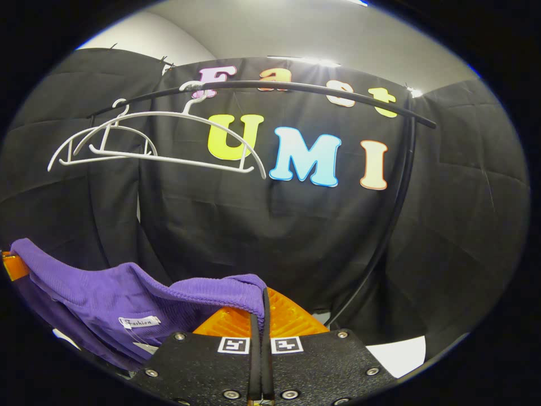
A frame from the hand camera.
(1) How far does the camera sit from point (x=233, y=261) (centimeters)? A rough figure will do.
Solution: Roughly 98cm.
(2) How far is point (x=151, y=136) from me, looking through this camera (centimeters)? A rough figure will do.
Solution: Roughly 89cm.
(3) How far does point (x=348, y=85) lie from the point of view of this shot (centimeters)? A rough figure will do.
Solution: Roughly 88cm.
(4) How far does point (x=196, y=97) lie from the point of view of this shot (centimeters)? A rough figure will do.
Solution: Roughly 91cm.
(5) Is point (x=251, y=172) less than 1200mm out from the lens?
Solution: Yes.
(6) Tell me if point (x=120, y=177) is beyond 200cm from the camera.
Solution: No.
